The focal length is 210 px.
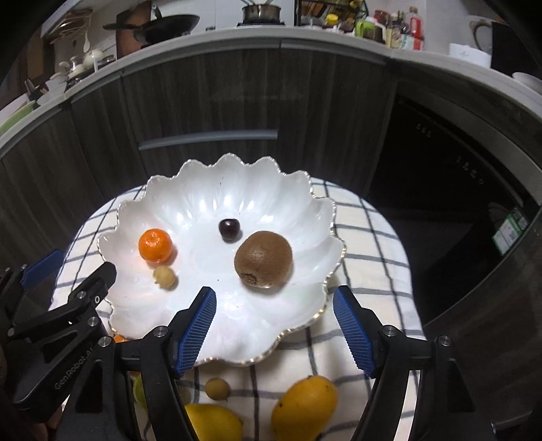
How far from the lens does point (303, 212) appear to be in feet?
0.869

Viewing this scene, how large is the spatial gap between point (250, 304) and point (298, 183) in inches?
6.45

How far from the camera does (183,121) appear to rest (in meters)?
0.648

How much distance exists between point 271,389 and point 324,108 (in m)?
0.765

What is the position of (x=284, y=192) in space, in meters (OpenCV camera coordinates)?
(0.015, -0.057, 0.288)

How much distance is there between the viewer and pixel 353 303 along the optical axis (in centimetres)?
9.4

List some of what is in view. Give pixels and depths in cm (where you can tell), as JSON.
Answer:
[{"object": "mango", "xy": [305, 407], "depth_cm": 12.4}, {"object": "tangerine", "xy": [155, 245], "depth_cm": 22.6}, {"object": "dark cherry", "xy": [229, 228], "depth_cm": 26.1}, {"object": "white scalloped bowl", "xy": [217, 190], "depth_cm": 31.7}, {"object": "lemon", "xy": [213, 424]}, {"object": "small tan longan", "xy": [164, 276], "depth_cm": 21.4}]

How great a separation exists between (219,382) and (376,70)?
863 millimetres

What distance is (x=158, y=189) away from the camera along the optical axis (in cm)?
27.6

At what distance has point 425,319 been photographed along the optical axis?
43.4 cm

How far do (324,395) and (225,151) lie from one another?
0.799 meters

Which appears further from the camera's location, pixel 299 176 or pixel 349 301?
pixel 299 176

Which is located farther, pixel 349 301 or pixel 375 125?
pixel 375 125

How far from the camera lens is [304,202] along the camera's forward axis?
26.5 cm

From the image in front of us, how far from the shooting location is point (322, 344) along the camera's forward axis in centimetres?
19.3

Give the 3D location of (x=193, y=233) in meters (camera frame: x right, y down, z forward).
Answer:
(-0.116, 0.000, 0.287)

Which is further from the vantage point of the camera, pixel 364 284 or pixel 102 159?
pixel 102 159

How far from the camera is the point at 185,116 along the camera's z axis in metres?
0.634
